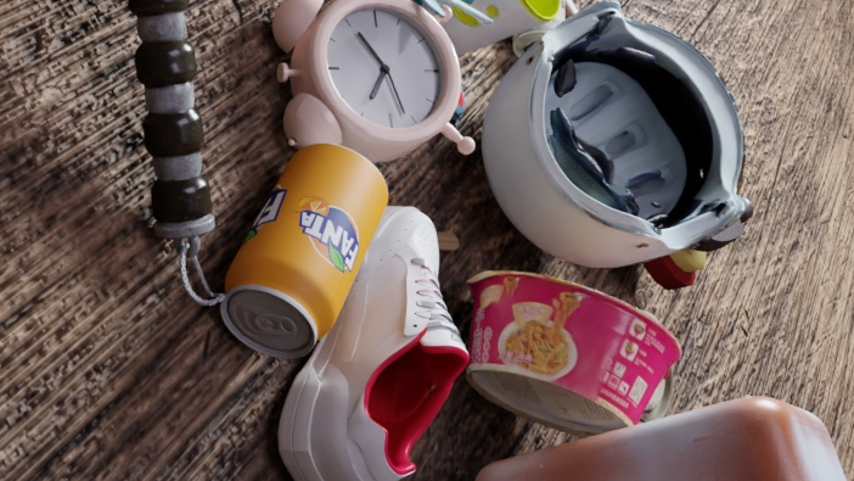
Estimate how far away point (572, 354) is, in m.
0.865
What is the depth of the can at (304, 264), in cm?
77.2
